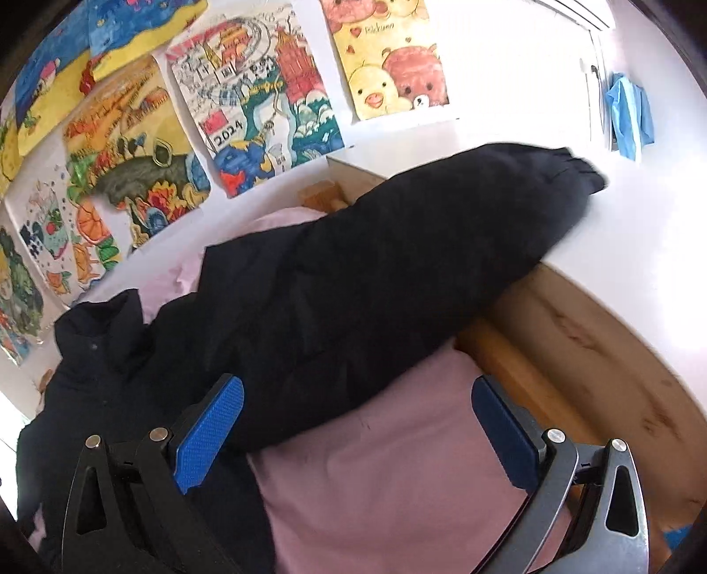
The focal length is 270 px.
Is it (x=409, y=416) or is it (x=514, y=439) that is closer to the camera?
(x=514, y=439)

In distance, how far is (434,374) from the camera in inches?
7.61

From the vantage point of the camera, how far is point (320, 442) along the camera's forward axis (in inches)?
7.43

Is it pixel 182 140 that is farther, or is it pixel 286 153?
pixel 286 153

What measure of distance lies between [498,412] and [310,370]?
13.9 centimetres

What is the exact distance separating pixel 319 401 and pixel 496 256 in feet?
0.522

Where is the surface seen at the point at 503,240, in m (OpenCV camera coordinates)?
(0.099, -0.038, 0.167)

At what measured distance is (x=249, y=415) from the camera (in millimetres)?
189

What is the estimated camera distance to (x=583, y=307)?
13.2 centimetres

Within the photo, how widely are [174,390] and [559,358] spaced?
1.248 feet

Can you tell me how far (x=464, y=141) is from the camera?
14.22 inches

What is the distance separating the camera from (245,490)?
168 mm

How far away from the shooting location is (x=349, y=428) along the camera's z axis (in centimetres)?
18.9

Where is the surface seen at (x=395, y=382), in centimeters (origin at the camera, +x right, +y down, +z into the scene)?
(2.8, 6.4, 19.7)

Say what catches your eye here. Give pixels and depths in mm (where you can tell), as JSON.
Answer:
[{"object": "pink sheet", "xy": [398, 477], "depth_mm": 155}, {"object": "blue cloth", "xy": [630, 115]}]

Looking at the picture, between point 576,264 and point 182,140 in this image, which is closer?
point 576,264

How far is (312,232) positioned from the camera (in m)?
0.251

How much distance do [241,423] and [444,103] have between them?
2.411ft
